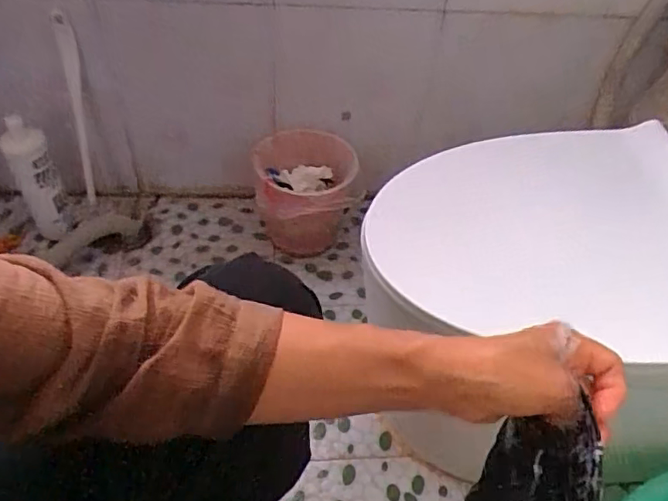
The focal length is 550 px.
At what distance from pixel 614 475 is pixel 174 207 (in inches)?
40.01

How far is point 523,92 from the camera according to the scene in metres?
1.257

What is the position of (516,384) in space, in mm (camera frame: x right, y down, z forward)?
(115, 85, 349)

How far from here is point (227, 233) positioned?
1.234 m

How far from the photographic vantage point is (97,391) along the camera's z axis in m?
0.352

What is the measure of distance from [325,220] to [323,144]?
0.786 feet

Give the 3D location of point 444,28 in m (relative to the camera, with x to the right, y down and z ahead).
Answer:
(0.222, -0.446, 1.109)

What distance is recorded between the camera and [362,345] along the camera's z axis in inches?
14.53

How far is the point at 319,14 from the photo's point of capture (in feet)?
3.618

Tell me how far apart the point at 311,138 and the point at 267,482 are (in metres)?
0.806

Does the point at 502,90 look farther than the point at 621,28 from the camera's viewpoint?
Yes

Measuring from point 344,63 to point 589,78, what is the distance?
0.537 m

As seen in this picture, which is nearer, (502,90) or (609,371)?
(609,371)

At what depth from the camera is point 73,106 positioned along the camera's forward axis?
115.9 centimetres

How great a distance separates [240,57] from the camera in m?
1.217

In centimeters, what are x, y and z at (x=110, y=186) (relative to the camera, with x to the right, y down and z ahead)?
(-50.4, -14.4, 123.9)

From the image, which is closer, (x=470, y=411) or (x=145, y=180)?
(x=470, y=411)

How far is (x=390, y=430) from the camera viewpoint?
0.915m

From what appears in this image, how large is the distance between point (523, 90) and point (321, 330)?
41.81 inches

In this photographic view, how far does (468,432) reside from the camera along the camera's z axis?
0.891m

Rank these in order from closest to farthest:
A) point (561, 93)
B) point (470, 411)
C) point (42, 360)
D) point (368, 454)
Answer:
point (42, 360), point (470, 411), point (368, 454), point (561, 93)

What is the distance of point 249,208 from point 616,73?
32.74 inches

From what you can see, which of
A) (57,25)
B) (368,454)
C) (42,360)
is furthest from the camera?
(57,25)
